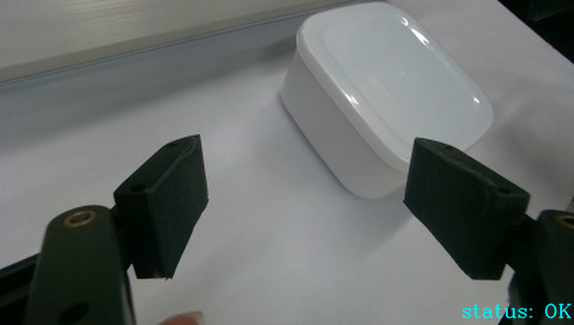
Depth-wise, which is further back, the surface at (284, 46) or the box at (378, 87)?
the surface at (284, 46)
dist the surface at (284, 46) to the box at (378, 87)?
around 12 cm
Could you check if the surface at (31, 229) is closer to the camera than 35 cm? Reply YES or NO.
YES
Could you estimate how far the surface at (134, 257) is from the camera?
around 7 cm
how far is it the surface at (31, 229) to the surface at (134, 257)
around 11 cm
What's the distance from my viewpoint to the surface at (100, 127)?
around 18 cm
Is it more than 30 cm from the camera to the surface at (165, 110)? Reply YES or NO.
NO
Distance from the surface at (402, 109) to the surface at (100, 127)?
around 18 cm
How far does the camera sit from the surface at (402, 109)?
around 18 cm
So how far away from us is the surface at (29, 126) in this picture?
around 17 cm
